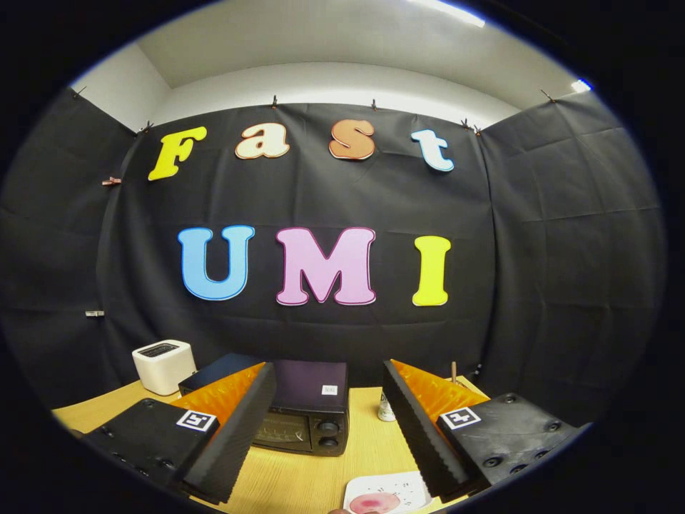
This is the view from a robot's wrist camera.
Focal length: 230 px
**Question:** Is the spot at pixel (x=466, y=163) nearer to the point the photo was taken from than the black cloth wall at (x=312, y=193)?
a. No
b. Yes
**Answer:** a.

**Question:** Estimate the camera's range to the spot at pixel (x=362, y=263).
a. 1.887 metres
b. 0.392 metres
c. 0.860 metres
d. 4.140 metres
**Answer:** c.

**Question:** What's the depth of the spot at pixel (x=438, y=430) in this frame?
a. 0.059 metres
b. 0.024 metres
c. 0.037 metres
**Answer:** a.

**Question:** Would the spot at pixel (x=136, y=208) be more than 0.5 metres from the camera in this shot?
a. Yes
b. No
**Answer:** a.

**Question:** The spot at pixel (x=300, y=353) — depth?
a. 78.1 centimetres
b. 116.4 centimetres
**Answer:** a.

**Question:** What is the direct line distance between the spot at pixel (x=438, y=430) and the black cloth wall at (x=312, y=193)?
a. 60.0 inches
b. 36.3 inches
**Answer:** b.

